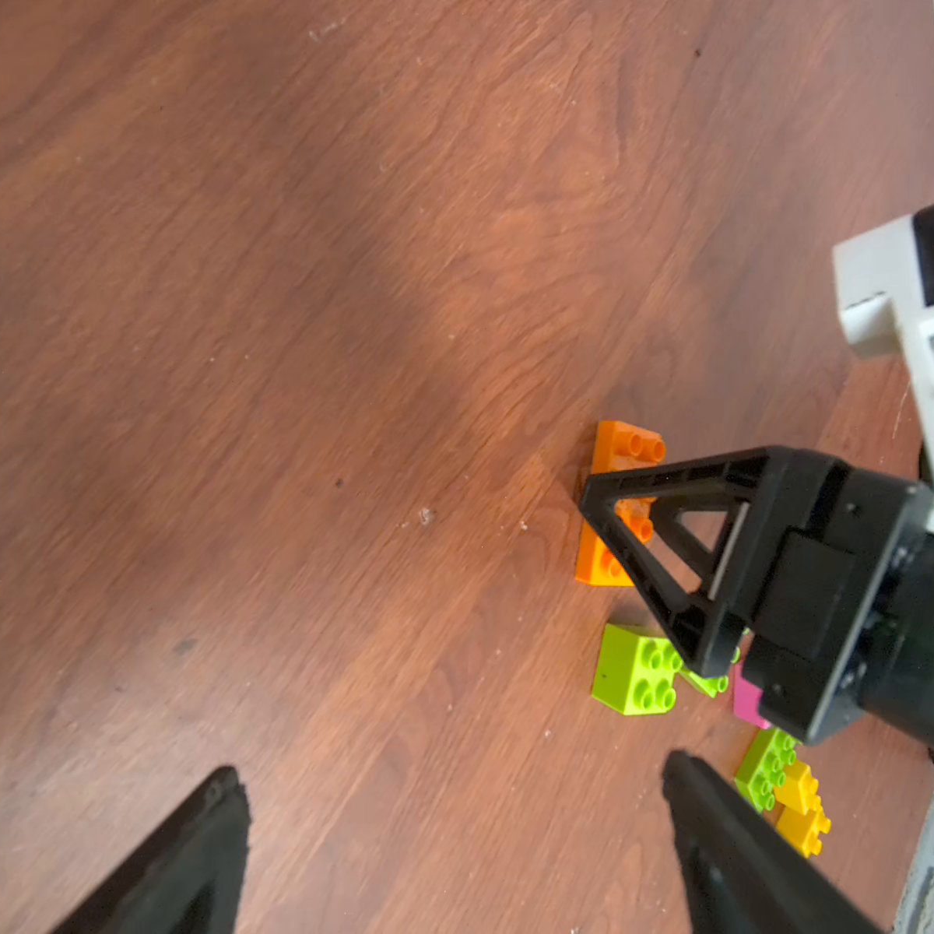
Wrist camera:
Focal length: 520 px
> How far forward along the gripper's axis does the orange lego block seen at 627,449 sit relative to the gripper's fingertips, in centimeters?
13.7cm.
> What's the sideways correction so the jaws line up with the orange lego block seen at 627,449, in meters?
Right by 0.068m.
